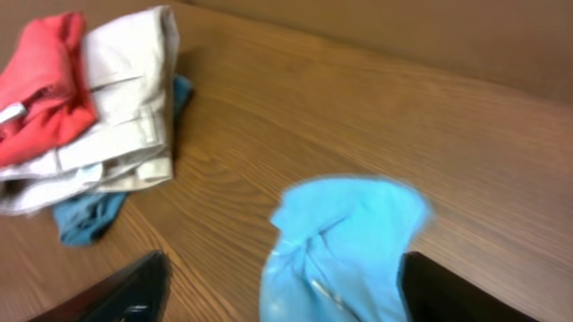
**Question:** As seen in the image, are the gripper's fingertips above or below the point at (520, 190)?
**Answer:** In the image, the gripper's fingertips are below the point at (520, 190).

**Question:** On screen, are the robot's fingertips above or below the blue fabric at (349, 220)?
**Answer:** The robot's fingertips appear below the blue fabric at (349, 220) in the photo.

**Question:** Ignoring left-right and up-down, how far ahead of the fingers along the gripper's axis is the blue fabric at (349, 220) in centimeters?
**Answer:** 18.4 centimeters from the fingertips.

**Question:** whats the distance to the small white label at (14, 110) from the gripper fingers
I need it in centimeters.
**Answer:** The gap is 42.5 centimeters.

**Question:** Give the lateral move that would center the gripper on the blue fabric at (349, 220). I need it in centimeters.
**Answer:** Something like 6.9 centimeters right.

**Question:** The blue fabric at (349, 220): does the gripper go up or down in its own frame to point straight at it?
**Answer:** Move the gripper down.

